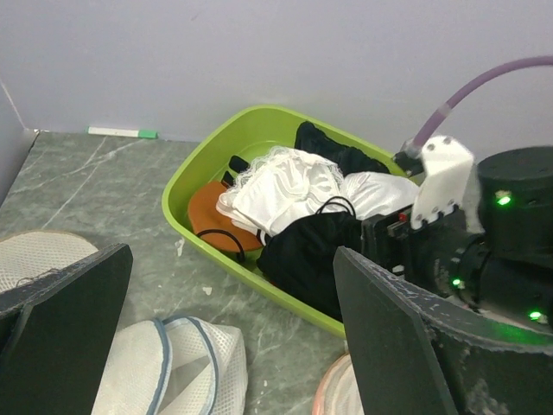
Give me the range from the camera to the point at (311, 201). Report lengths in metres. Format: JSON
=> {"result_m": 0.493}
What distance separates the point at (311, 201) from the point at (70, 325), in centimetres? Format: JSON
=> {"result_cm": 41.3}
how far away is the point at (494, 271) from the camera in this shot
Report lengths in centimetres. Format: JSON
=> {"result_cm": 25.8}
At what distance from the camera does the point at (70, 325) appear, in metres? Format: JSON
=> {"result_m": 0.094}
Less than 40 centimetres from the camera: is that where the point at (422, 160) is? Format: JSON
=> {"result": true}
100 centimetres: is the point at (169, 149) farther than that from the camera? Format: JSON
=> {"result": false}
